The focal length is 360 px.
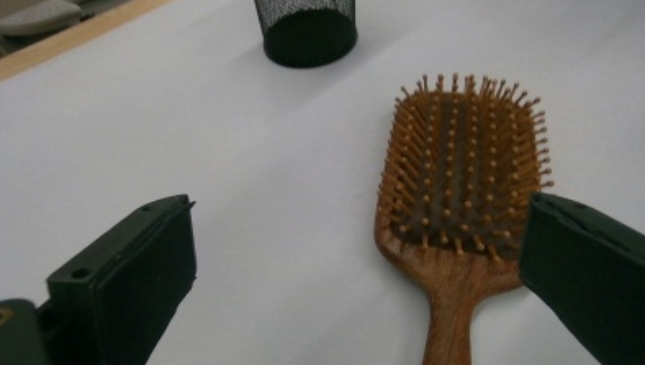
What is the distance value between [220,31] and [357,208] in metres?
0.238

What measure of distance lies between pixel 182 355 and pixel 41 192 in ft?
0.537

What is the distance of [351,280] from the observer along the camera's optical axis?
18.3 cm

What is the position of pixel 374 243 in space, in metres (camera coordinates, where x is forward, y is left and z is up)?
(0.194, -0.028, -0.033)

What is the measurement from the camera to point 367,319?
0.170m

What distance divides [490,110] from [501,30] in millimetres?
129

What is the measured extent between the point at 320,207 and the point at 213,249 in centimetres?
6.6

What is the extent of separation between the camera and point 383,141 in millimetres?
237

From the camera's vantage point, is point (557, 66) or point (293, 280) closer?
point (293, 280)

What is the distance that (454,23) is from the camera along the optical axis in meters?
0.309

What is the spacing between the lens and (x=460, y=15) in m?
0.316

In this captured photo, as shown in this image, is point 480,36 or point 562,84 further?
point 480,36

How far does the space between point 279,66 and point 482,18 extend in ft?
0.593

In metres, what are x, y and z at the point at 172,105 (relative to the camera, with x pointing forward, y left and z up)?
(0.282, 0.119, 0.061)

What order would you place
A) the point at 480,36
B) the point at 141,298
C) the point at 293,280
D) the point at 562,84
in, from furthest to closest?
the point at 480,36 > the point at 562,84 > the point at 293,280 > the point at 141,298

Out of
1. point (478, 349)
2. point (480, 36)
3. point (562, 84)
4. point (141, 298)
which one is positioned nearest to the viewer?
point (141, 298)

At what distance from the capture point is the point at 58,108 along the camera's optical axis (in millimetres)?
294

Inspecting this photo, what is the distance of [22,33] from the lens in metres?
1.507

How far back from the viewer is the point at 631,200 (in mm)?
193

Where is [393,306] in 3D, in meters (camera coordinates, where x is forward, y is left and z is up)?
(0.173, -0.035, -0.061)

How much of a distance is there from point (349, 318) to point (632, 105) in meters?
0.231

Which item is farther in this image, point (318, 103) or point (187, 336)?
point (318, 103)

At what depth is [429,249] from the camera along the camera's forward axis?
0.565ft
